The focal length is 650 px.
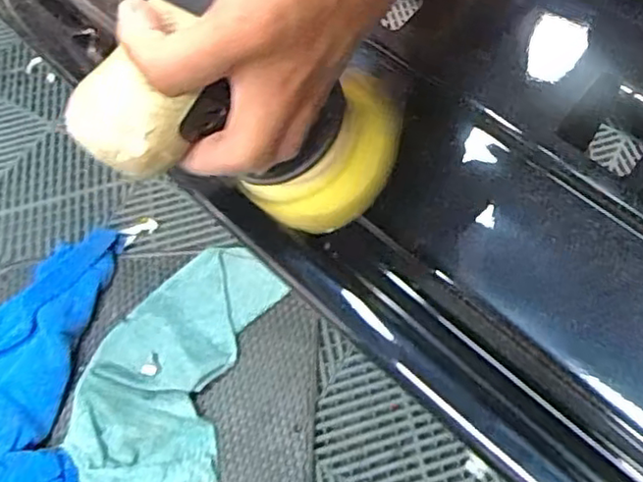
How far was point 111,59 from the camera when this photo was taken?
0.983ft

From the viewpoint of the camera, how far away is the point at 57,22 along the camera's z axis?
511mm

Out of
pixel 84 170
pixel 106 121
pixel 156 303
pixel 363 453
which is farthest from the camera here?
pixel 84 170

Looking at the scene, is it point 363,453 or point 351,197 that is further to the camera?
point 363,453

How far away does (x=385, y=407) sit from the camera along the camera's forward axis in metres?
0.82

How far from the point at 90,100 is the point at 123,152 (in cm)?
3.4

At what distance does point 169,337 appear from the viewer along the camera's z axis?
85.7 centimetres

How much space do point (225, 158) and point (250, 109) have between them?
0.03 m

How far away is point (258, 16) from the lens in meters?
0.23

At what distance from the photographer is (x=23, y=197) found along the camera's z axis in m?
1.01

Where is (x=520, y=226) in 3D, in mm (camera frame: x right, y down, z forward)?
(130, -10, 411)

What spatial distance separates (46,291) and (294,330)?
0.31 metres

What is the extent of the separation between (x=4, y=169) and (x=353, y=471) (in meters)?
0.66

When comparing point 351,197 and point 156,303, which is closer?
point 351,197

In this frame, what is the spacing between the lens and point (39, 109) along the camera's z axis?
108.8 centimetres

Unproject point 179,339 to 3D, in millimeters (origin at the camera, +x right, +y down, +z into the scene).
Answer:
(-164, 109, 857)

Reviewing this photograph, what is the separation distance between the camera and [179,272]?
3.007 ft

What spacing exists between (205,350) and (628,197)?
60.1 centimetres

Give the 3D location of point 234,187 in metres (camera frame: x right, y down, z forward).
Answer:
(-0.048, -0.033, 0.389)

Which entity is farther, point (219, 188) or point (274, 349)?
point (274, 349)

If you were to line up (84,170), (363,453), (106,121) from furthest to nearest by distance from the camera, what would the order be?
(84,170)
(363,453)
(106,121)

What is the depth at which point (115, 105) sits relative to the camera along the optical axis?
0.947ft

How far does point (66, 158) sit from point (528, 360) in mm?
819
